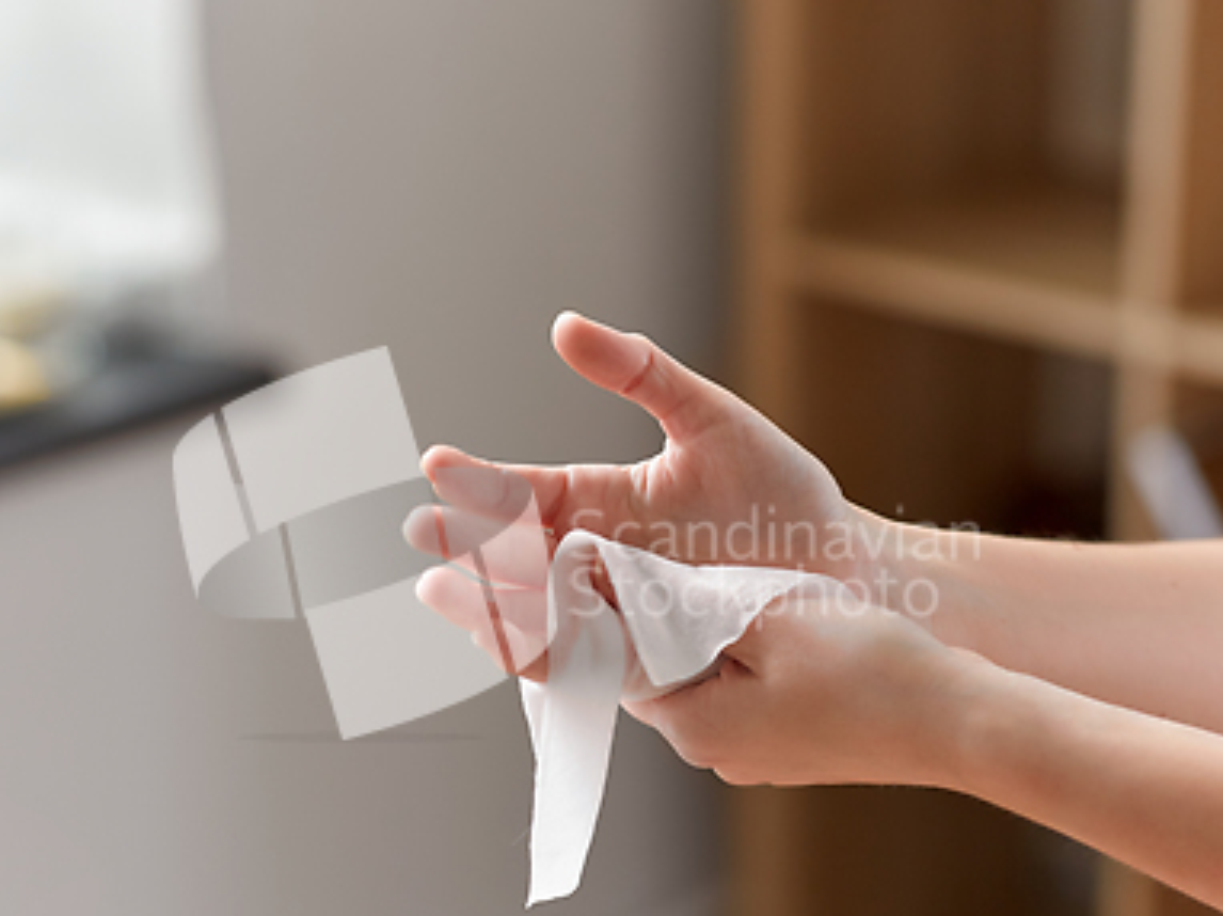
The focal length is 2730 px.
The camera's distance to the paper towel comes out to 1022 millimeters.
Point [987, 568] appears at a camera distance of 1188 millimeters.
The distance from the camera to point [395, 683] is 1135 millimeters.
